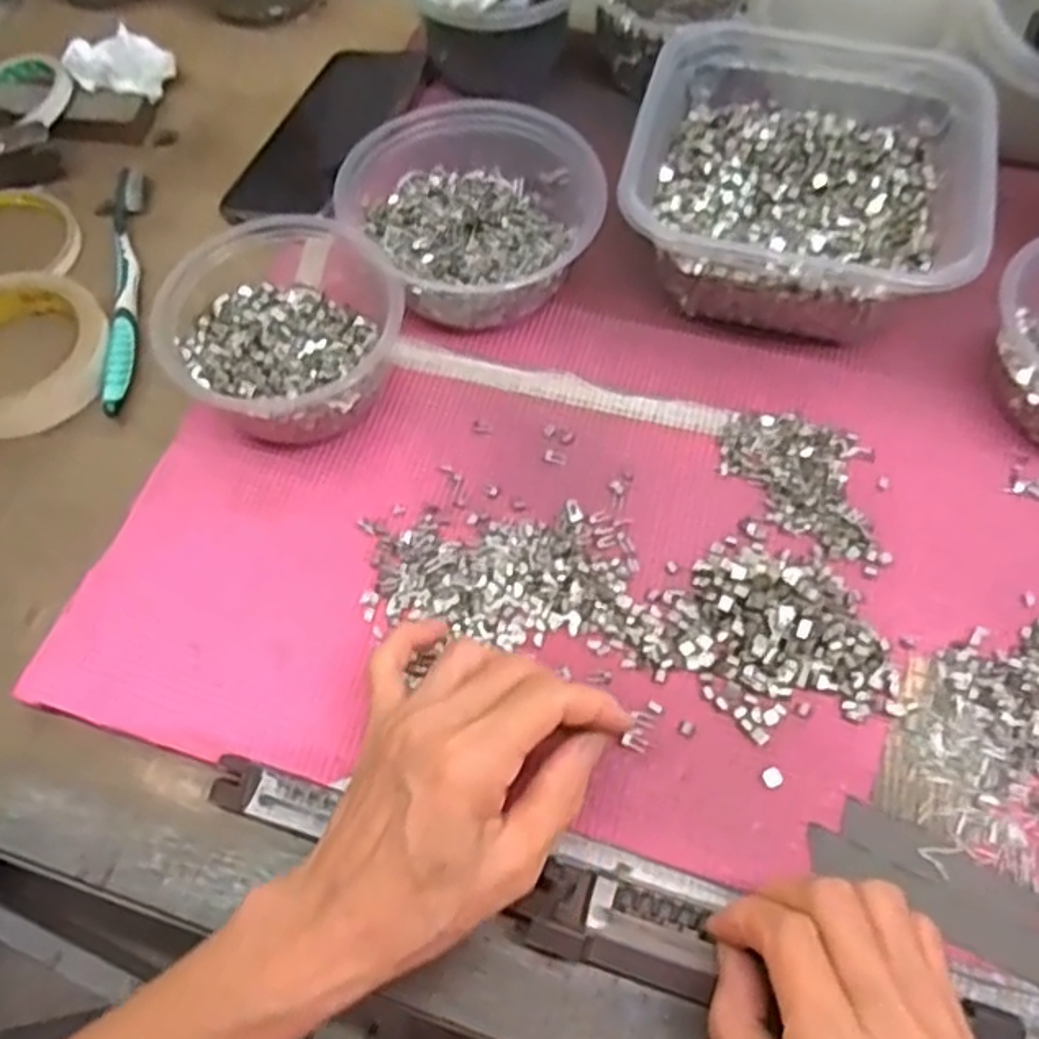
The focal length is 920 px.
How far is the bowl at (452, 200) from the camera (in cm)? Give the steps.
Edge pixels: (332, 203), (607, 203)
True size across the line of sight: about 14.9 cm
Size in pixels = 607 - 332 = 275 px
Depth = focal length * true size / size in pixels = 920 * 14.9 / 275 = 49.8 cm
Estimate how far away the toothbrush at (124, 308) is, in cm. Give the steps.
Edge pixels: (131, 168), (117, 416)
True size across the line of sight: about 14.1 cm
Size in pixels = sqrt((131 - 117)^2 + (416 - 168)^2) = 248 px
Depth = focal length * true size / size in pixels = 920 * 14.1 / 248 = 52.3 cm
